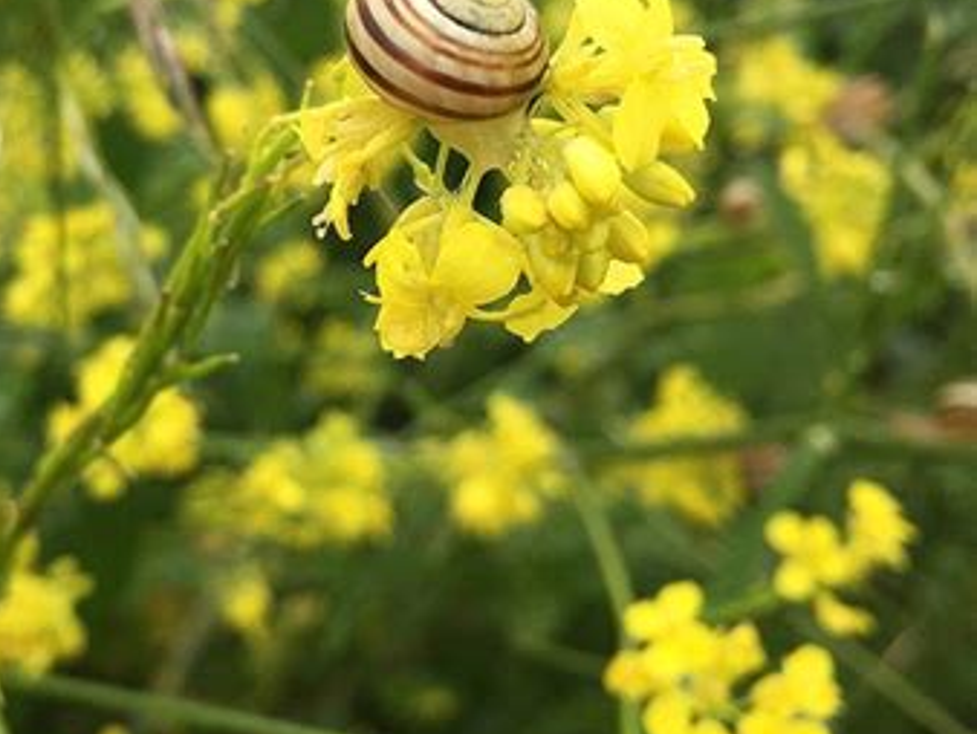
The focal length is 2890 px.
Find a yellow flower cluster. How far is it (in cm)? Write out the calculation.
Position in the image: (541, 169)
Edge pixels: (380, 278), (709, 53)
Apparent size = sqrt((709 - 380)^2 + (278 - 53)^2) = 399 px
Physical size: about 3.3 cm
Distance from the camera = focal length * physical size / apparent size = 2890 * 3.3 / 399 = 23.9 cm
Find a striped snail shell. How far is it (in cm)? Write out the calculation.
Position in the image: (446, 39)
Edge pixels: (348, 4), (544, 70)
Apparent size = sqrt((544 - 348)^2 + (70 - 4)^2) = 207 px
Physical size: about 1.6 cm
Distance from the camera = focal length * physical size / apparent size = 2890 * 1.6 / 207 = 22.3 cm
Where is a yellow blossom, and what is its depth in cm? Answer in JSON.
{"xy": [637, 65], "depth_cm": 24.0}
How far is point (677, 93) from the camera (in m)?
0.24
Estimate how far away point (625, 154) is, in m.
0.24
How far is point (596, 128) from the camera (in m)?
0.24
